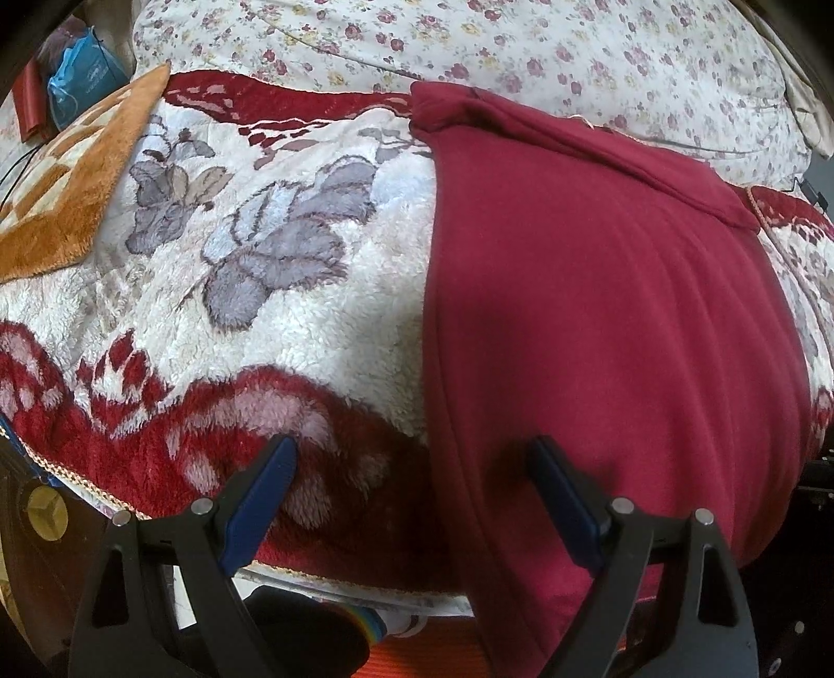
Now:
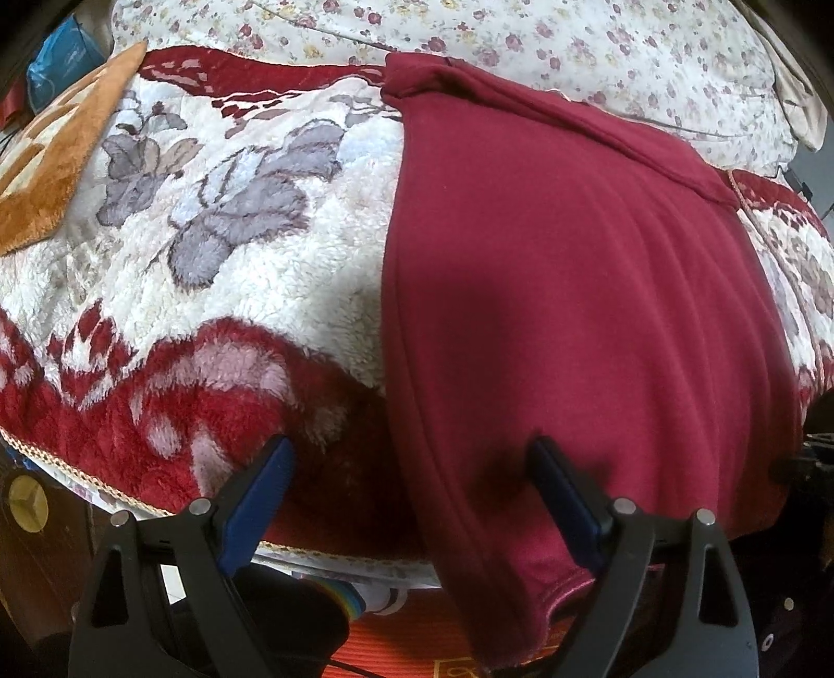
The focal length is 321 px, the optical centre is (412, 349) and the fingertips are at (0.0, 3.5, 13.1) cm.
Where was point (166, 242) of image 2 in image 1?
[200, 279]
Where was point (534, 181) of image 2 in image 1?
[564, 223]
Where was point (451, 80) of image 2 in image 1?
[478, 113]
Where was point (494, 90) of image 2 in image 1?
[521, 123]
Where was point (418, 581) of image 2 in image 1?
[443, 610]
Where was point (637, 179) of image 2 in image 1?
[662, 212]
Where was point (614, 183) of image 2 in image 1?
[640, 219]
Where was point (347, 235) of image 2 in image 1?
[385, 283]
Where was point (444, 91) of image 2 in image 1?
[472, 124]
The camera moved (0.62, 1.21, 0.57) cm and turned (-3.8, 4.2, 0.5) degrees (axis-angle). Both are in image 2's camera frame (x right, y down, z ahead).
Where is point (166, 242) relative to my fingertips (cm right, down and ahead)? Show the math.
Match in image 1: (200, 279)
Lens distortion: too large to triangulate
Depth by eye ≈ 14.3 cm
Right of the camera ≈ -14.8 cm
Down from the camera ≈ -6.4 cm
Offset = (right, down, depth) - fingertips = (-14.8, -6.4, 14.3) - (0.0, 3.5, 13.1) = (-14.8, -9.9, 1.2) cm
Between the fingers? no
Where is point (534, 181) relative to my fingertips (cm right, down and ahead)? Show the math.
Match in image 1: (564, 223)
Lens distortion: too large to triangulate
Depth by eye ≈ 15.9 cm
Right of the camera ≈ 7.1 cm
Down from the camera ≈ -9.8 cm
Offset = (right, down, depth) - fingertips = (7.1, -9.8, 15.9) - (0.0, 3.5, 13.1) = (7.1, -13.3, 2.8) cm
Between the fingers? no
